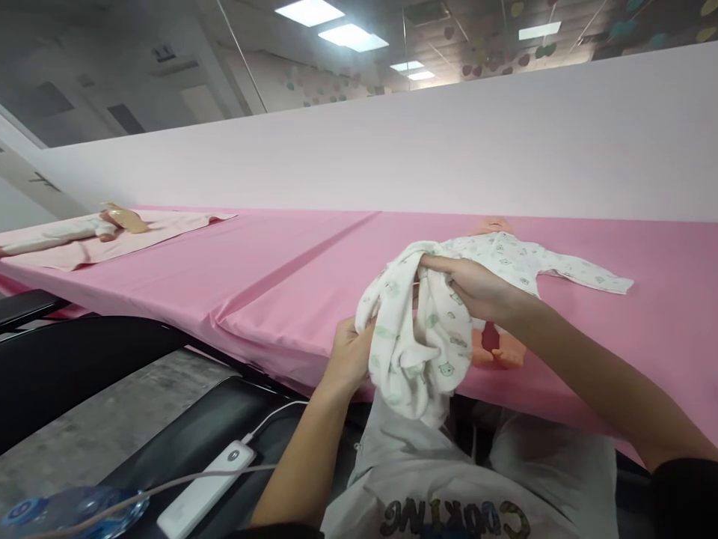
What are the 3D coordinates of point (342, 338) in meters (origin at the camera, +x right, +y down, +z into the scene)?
(-0.014, 0.095, 0.252)

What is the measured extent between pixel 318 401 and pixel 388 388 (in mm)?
76

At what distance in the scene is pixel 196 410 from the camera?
0.688 metres

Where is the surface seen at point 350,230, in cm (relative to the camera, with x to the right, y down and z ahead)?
(-2.4, -18.9, 87.8)

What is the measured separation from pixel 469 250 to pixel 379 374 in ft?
1.195

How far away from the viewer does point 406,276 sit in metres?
0.199

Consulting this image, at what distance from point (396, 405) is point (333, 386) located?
2.59 inches

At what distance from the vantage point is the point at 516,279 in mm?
361

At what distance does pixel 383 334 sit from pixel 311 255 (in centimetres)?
55.8

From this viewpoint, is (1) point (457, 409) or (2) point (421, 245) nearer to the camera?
(2) point (421, 245)

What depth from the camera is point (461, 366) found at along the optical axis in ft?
0.739

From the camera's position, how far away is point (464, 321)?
0.664ft

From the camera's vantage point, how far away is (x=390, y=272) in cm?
20.8

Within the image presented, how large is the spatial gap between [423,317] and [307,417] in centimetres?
17.3

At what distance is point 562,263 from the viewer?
405mm

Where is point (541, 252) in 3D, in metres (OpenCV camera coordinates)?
(0.394, -0.051, 0.436)

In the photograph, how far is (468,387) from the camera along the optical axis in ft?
0.951

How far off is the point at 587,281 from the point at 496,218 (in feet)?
0.896

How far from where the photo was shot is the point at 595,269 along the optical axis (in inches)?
15.45
